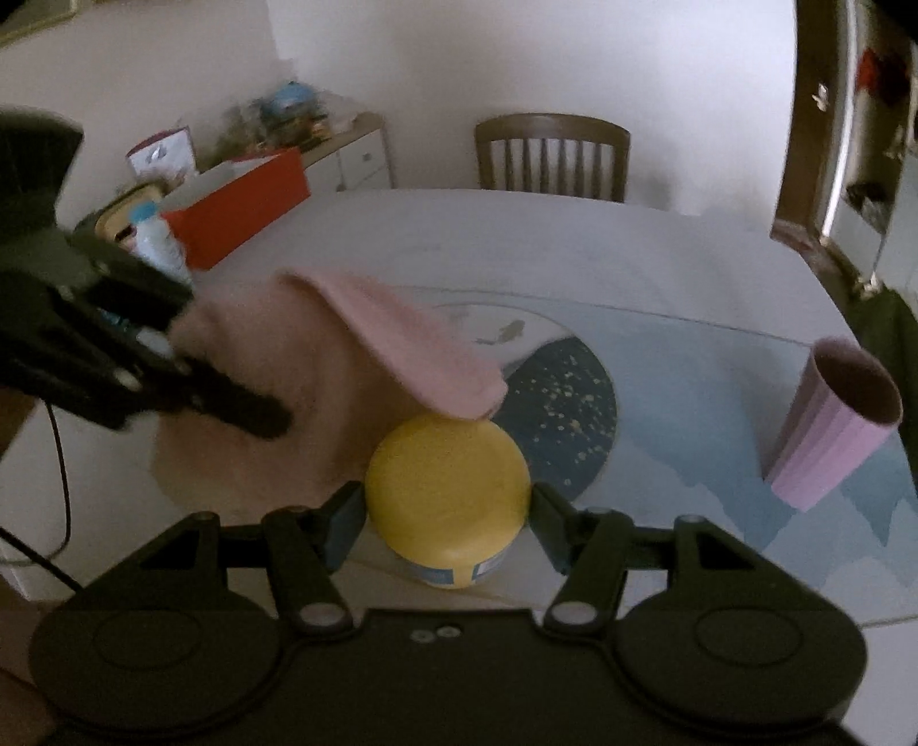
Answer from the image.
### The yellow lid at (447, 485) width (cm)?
The yellow lid at (447, 485) has a width of 5.3 cm.

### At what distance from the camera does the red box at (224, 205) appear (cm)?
The distance from the camera to the red box at (224, 205) is 56.0 cm.

